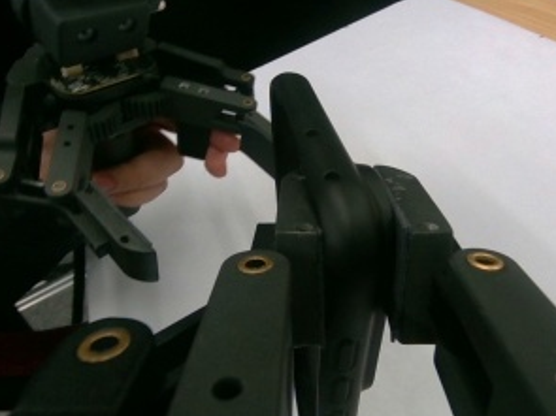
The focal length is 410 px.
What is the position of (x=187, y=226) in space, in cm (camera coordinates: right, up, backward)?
(-7.9, -1.7, -37.4)

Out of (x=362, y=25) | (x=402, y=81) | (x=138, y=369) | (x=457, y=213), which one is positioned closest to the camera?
(x=138, y=369)

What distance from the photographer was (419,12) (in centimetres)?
50.5

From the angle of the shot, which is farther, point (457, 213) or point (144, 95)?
point (457, 213)

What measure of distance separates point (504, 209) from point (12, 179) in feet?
0.935

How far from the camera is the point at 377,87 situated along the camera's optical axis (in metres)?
0.423

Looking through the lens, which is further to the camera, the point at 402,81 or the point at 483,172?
the point at 402,81

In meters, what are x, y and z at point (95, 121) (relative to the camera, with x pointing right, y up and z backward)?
(-0.084, 0.040, -0.197)

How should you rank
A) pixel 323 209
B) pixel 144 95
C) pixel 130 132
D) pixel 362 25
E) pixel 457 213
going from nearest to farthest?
pixel 323 209 < pixel 144 95 < pixel 130 132 < pixel 457 213 < pixel 362 25

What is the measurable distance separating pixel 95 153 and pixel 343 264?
7.73 inches

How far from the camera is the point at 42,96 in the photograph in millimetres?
197

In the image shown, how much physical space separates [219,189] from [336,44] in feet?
0.848

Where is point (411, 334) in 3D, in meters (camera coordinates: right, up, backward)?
(0.027, -0.025, -0.079)

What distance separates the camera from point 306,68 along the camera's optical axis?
49.5 centimetres

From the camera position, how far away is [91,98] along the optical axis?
0.197 meters

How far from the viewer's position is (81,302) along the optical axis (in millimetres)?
382

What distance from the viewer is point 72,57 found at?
193 mm

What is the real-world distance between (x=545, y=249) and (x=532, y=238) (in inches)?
0.44

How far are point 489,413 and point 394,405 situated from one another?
18.7 centimetres

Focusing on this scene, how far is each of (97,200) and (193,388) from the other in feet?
0.427

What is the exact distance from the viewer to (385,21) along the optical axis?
1.690ft

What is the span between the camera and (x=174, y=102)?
214mm

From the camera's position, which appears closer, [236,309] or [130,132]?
[236,309]
